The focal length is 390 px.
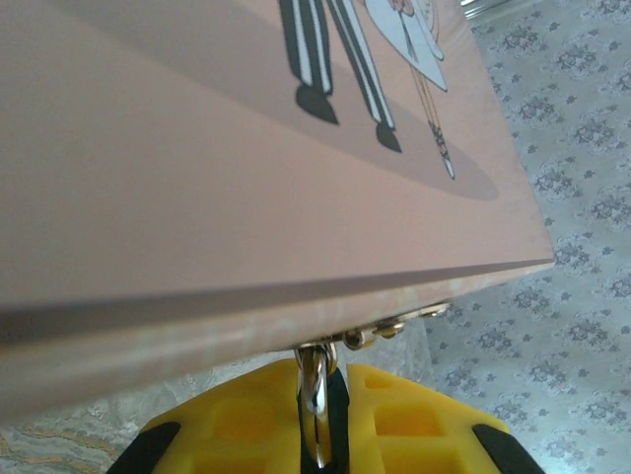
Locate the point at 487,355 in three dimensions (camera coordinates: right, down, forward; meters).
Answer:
(0.274, 0.187, 0.606)

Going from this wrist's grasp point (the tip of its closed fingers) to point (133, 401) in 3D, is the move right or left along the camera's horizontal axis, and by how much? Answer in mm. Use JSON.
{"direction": "left", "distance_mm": 71}

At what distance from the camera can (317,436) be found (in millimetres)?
63

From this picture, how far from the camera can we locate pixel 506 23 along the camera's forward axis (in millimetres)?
611

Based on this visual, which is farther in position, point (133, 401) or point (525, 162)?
point (525, 162)

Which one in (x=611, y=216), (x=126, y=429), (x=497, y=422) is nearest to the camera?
(x=497, y=422)

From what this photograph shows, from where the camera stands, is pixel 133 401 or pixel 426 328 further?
pixel 426 328

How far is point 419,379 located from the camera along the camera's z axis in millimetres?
545

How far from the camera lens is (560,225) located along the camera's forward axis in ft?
1.879

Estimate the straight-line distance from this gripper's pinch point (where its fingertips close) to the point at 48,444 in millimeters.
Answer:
92

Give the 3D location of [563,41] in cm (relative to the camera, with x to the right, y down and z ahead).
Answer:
(37.7, -29.4, 57.7)

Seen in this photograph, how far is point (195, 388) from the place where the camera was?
177 mm

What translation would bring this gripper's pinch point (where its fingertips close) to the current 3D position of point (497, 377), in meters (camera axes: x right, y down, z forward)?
(0.285, 0.184, 0.506)

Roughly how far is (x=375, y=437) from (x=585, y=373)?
0.645 meters

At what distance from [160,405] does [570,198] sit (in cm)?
61.7

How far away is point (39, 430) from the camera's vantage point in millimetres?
117

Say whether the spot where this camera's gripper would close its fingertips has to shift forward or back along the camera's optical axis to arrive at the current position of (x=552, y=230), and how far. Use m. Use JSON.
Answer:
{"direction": "forward", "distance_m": 0.484}

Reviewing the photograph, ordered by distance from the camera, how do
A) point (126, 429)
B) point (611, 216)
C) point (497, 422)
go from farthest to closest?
point (611, 216) → point (126, 429) → point (497, 422)

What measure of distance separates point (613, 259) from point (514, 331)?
0.170 m

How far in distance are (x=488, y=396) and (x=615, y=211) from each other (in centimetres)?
33.0

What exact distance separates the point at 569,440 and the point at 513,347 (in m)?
0.146

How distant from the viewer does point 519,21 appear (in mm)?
604

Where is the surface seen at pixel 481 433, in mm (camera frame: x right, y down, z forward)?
(26, 31, 60)

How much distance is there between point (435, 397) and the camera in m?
0.072

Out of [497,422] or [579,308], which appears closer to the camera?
[497,422]

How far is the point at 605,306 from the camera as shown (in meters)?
0.544
